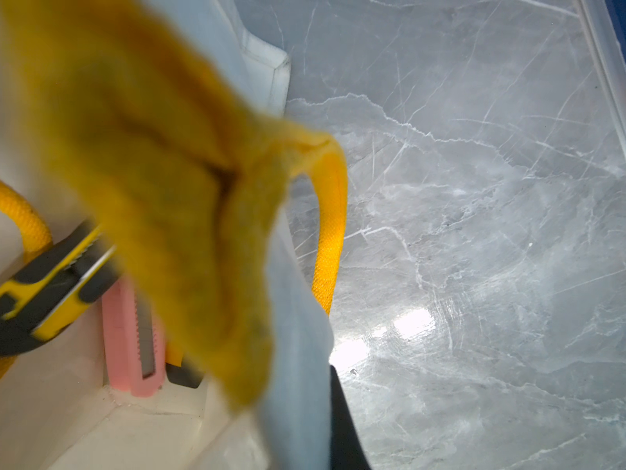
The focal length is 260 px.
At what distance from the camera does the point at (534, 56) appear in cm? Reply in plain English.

Seen from the camera, the point at (534, 56) lies at a depth of 20.6cm.

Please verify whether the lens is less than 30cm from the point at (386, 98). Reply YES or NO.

YES

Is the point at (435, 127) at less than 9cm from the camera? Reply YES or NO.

NO

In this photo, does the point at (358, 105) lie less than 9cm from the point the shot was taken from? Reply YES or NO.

NO

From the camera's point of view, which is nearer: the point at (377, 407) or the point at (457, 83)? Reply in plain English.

Of the point at (377, 407) and the point at (457, 83), the camera is closer to the point at (457, 83).

